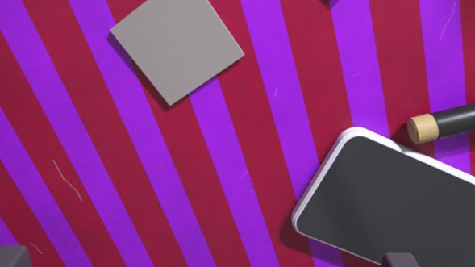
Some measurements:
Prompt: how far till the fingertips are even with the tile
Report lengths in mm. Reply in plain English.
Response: The tile: 90 mm.

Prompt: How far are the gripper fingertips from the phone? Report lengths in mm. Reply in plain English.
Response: My estimate: 142 mm.

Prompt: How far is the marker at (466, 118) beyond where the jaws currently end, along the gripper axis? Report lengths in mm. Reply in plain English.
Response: About 77 mm, forward only.

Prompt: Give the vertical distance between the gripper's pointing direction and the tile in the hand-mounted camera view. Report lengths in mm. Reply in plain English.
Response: Offset is 51 mm up.

